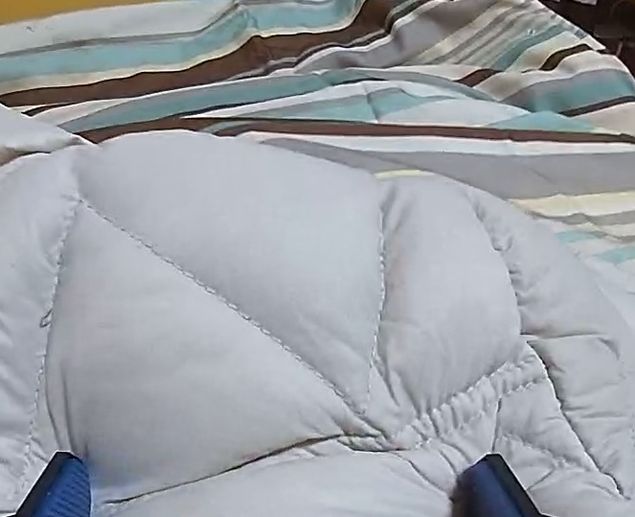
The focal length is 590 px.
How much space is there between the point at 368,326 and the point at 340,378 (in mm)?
12

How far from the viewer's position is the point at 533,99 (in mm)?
642

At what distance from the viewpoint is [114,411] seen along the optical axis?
0.346 feet

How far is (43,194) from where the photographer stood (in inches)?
4.74

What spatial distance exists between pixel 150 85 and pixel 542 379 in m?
0.650

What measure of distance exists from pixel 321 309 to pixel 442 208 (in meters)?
0.041

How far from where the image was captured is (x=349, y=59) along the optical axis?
72.5 centimetres

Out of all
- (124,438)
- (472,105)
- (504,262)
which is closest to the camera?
(124,438)

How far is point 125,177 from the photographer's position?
4.96 inches

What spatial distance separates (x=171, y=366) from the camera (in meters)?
0.108

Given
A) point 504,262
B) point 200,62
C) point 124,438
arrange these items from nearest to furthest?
point 124,438
point 504,262
point 200,62

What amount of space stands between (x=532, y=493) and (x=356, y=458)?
36mm

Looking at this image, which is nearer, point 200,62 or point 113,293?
point 113,293

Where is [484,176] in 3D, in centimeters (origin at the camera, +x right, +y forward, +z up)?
(9.2, 31.6, 4.6)

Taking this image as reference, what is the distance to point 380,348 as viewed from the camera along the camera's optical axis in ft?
0.379

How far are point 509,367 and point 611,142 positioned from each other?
350 millimetres

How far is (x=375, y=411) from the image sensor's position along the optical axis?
4.39 inches

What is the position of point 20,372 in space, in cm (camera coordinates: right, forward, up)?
(-5.9, 10.6, -2.2)

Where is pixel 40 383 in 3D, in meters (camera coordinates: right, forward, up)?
(-0.055, 0.108, -0.024)

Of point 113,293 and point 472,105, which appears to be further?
point 472,105

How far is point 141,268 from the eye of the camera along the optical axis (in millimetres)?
117

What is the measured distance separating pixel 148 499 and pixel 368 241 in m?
0.069

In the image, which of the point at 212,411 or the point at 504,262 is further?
the point at 504,262
